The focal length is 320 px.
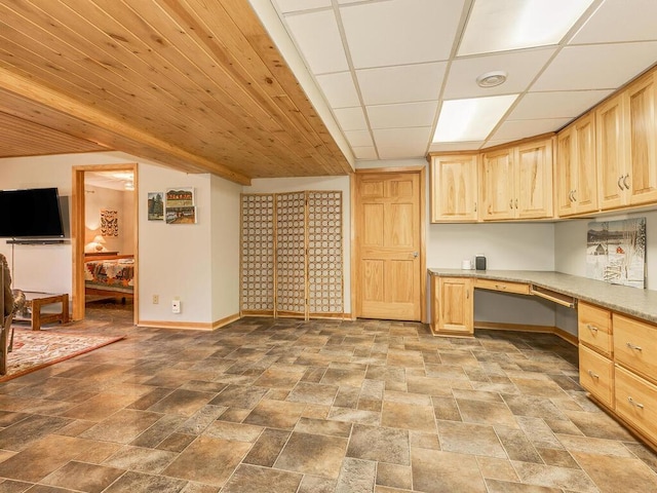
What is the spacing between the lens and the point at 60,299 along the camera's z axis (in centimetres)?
468

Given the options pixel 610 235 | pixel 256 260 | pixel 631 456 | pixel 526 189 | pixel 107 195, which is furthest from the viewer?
pixel 107 195

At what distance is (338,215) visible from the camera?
16.3ft

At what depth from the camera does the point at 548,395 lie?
2.47 m

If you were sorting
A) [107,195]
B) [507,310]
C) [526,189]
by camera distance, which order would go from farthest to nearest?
[107,195], [507,310], [526,189]

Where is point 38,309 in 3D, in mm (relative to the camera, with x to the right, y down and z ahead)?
(-3964, 863, 4414)

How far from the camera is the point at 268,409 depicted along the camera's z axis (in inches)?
90.4

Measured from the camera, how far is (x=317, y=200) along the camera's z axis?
502cm

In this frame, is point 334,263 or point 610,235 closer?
point 610,235

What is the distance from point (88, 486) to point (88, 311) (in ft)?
16.4

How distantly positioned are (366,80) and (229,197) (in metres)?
3.15

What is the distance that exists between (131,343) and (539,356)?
4.52 m

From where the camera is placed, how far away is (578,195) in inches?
120

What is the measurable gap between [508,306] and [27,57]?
522 cm

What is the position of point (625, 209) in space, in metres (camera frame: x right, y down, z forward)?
(2.24, -0.28, 2.44)

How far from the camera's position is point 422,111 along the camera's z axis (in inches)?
116

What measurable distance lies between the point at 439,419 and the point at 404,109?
2.51 metres

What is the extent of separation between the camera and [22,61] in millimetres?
1837

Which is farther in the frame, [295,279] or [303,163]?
[295,279]

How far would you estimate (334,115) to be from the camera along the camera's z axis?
308cm

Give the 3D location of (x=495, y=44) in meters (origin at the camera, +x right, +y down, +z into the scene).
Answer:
(1.00, -1.21, 1.94)

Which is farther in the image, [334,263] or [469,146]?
[334,263]

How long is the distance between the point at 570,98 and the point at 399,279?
291 cm
